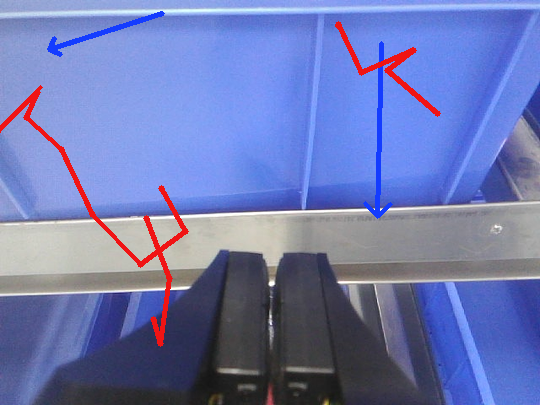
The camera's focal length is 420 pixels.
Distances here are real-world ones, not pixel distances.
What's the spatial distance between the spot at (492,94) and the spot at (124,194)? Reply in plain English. The vector from the spot at (492,94) to the spot at (124,194) has a length of 22.9 cm.
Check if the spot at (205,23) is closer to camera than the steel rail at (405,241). Yes
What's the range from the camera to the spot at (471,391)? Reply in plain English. The distance from the camera to the spot at (471,391) is 60.9 cm.
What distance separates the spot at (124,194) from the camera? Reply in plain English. The spot at (124,194) is at a depth of 27.2 cm.
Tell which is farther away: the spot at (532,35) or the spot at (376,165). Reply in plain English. Of the spot at (532,35) and the spot at (376,165), the more distant from the viewpoint is the spot at (376,165).
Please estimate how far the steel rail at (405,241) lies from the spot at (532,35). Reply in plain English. The estimated distance from the spot at (532,35) to the steel rail at (405,241) is 15.6 cm.
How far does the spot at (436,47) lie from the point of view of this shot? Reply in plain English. The range from the camera to the spot at (436,47) is 21.0 cm.
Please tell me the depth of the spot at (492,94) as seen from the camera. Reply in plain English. The camera is separated from the spot at (492,94) by 23.5 cm.
